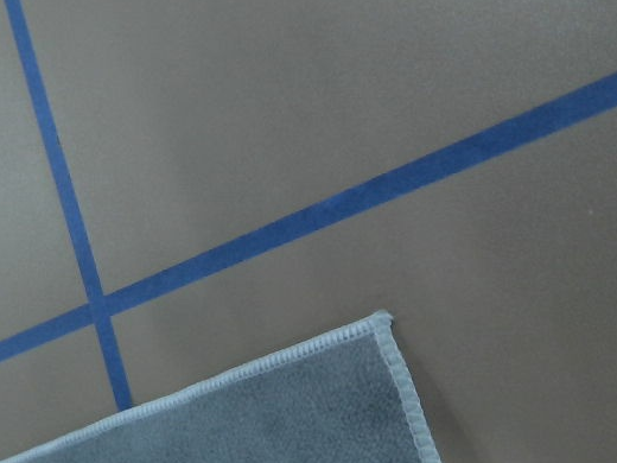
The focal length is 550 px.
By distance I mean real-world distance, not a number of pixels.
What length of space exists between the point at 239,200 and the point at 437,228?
82mm

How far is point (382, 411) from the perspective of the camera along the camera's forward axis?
201 mm

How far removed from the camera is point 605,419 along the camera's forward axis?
0.570ft

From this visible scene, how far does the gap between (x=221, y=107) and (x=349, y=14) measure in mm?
64

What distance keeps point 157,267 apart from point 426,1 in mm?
155

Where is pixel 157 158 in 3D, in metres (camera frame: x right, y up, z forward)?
(-0.068, 0.033, 0.245)

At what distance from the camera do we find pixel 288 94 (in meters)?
0.220

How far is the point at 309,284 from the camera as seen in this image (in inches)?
8.46

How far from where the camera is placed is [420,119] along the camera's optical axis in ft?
0.653

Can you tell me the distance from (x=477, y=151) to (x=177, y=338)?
0.146 m

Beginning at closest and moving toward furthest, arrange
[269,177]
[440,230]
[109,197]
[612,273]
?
1. [612,273]
2. [440,230]
3. [269,177]
4. [109,197]

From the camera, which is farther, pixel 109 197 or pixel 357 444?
pixel 109 197

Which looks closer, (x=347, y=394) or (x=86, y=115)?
(x=347, y=394)

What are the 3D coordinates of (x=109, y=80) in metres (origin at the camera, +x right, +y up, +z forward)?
(-0.093, 0.071, 0.257)

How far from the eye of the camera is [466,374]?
0.191 metres

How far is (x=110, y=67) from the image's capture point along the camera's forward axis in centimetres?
25.7

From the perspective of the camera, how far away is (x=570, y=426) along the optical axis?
0.178 m

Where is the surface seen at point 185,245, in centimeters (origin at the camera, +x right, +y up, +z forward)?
(-5.3, -0.6, 23.8)

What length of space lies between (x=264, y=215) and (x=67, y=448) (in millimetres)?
154

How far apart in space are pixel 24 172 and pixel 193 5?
4.85 inches

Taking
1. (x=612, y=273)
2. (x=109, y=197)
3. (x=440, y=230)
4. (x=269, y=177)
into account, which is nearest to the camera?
(x=612, y=273)

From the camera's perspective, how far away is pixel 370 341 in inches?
7.99

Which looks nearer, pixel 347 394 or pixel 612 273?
pixel 612 273
